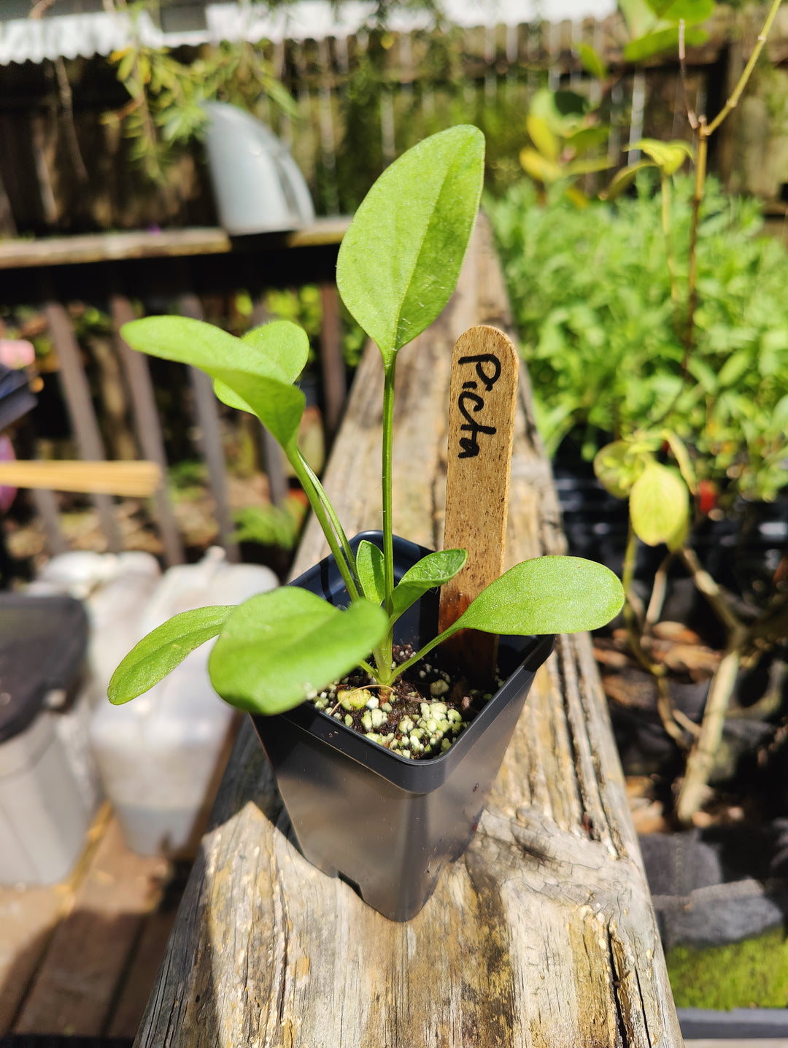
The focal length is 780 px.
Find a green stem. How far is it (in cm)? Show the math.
Pixel: (389, 518)
Opposite edges: (386, 682), (395, 355)
Span in the image = sqrt((395 - 386)**2 + (682 - 355)**2) = 327 px
Actual span ~ 9.2 cm
Depth = focal length * actual span / span in the image = 780 * 9.2 / 327 = 21.9 cm
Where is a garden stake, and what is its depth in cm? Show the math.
Pixel: (479, 482)
Opposite edges: (470, 677), (485, 328)
Span in the image = sqrt((485 - 470)**2 + (677 - 328)**2) = 349 px
Actual span ~ 9.8 cm
Depth = focal length * actual span / span in the image = 780 * 9.8 / 349 = 21.9 cm
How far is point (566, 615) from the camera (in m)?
0.195
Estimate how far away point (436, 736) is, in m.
0.222
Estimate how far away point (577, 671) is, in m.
0.306
